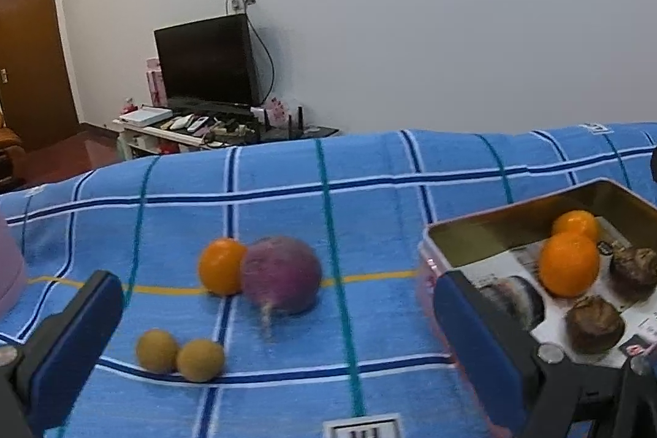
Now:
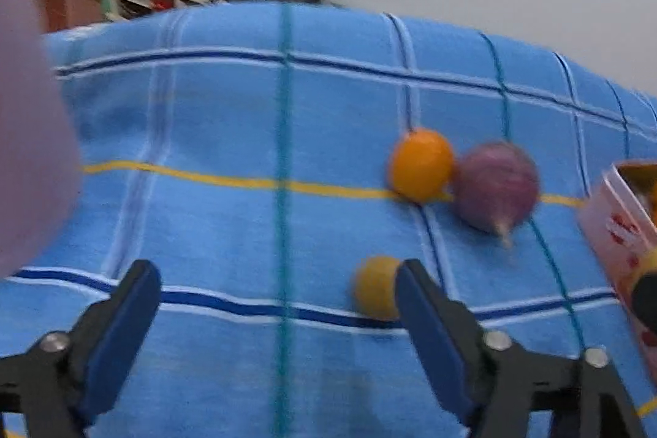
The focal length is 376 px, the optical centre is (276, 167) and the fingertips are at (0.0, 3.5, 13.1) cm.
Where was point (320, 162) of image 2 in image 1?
[159, 270]
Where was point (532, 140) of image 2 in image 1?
[357, 224]
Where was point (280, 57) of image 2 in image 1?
[138, 199]
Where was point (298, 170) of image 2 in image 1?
[140, 278]
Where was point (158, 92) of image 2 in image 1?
[70, 231]
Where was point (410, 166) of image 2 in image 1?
[206, 267]
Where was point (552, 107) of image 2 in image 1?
[387, 187]
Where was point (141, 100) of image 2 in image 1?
[61, 237]
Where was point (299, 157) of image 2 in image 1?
[143, 268]
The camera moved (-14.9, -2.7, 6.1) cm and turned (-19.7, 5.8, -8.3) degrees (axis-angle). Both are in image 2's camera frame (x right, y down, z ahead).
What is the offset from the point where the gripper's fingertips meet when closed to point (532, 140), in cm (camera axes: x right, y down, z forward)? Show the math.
In image 1: (357, 224)
Lens distortion: too large to triangulate
Depth by eye: about 22.6 cm
Right of the camera: about 18.5 cm
Down from the camera: about -1.9 cm
From the fingertips = (right, down, depth) - fingertips = (18.5, -1.9, 22.6) - (0.0, 3.5, 13.1) = (18.5, -5.4, 9.5) cm
Between the fingers? no
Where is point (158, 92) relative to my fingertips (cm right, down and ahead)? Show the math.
In image 1: (70, 231)
Lens distortion: too large to triangulate
Depth by eye: about 22.5 cm
Right of the camera: about -7.5 cm
Down from the camera: about -4.7 cm
From the fingertips = (right, down, depth) - fingertips = (-7.5, -4.7, 22.5) - (0.0, 3.5, 13.1) = (-7.5, -8.2, 9.4) cm
Between the fingers? no
